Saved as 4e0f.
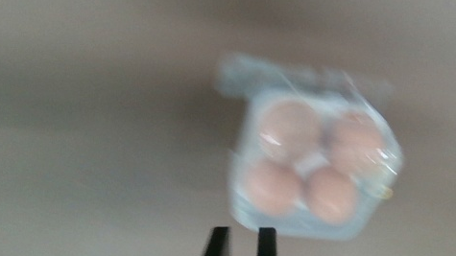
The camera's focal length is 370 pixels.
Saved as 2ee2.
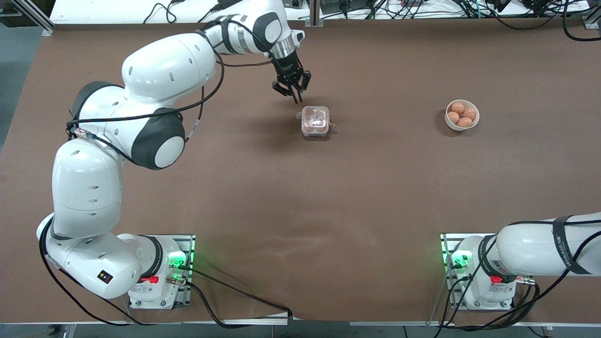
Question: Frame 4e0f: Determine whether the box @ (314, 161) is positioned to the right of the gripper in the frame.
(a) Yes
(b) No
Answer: (a)

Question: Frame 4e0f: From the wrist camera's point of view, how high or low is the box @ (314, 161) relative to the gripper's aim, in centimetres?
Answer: up 1.2 cm

